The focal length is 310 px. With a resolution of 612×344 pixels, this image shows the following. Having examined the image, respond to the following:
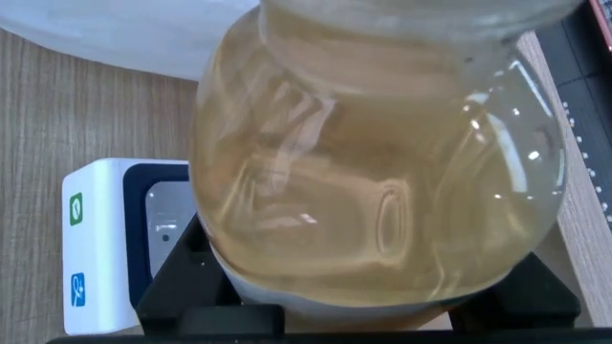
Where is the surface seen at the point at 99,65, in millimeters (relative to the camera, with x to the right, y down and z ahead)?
(-145, -74, 218)

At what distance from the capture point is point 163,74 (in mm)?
255

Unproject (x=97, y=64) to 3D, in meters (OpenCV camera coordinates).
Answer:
(-0.146, -0.075, 0.217)

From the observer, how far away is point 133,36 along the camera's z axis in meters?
0.23

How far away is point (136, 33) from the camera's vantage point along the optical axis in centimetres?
22.8

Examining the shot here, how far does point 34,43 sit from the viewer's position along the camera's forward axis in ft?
0.64

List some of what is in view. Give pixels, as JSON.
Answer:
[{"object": "bottle", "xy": [383, 191]}, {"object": "scanner", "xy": [114, 238]}]

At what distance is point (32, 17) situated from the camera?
0.19m

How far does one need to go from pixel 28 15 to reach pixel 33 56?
2.6 centimetres

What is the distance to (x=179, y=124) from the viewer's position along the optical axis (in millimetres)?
250

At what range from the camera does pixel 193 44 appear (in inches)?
9.89

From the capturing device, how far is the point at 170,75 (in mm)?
258
